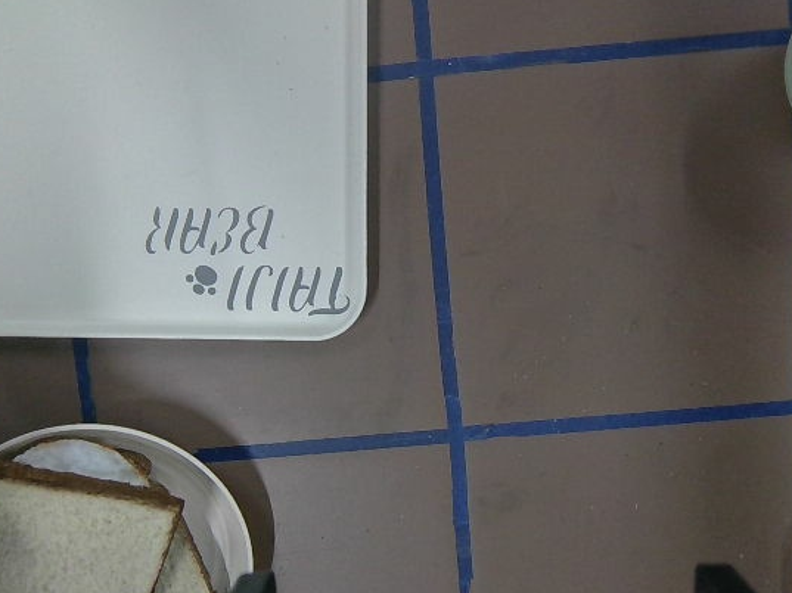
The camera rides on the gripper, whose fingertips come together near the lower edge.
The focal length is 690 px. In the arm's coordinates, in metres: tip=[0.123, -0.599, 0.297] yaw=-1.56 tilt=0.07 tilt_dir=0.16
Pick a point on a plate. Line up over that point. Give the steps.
Plate: pixel (213, 514)
Where the gripper would land: (455, 405)
Gap right in the image ≈ -0.168 m
Gap up in the image ≈ -0.072 m
Image right, in the arm's axes = (cos(yaw), sin(yaw)) = (cos(-1.56), sin(-1.56)) = (0.011, -1.000)
Image up, in the arm's axes = (-sin(yaw), cos(yaw)) = (1.000, 0.011)
Move = gap right * image right + gap up * image up = -0.168 * (0.011, -1.000) + (-0.072) * (1.000, 0.011) = (-0.074, 0.167) m
New position = tip + move = (0.123, -0.599) + (-0.074, 0.167) = (0.049, -0.432) m
Distance to move = sqrt((-0.074)^2 + 0.167^2) = 0.183 m
Already lined up (within 0.02 m)? 0.183 >= 0.02, so no
